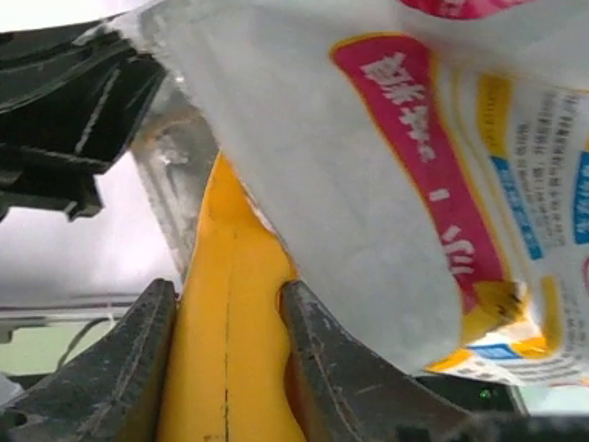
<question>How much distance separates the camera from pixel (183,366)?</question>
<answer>Roughly 11.0 centimetres.</answer>
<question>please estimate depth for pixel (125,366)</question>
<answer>I'd estimate 9.0 centimetres.</answer>
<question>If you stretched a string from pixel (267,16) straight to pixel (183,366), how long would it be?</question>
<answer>approx 9.5 centimetres</answer>
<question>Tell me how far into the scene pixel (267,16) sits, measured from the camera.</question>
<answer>The camera is 16.5 centimetres from pixel (267,16).</answer>
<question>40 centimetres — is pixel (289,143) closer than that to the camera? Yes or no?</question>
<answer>yes</answer>
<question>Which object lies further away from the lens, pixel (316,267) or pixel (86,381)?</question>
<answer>Pixel (316,267) is farther.</answer>
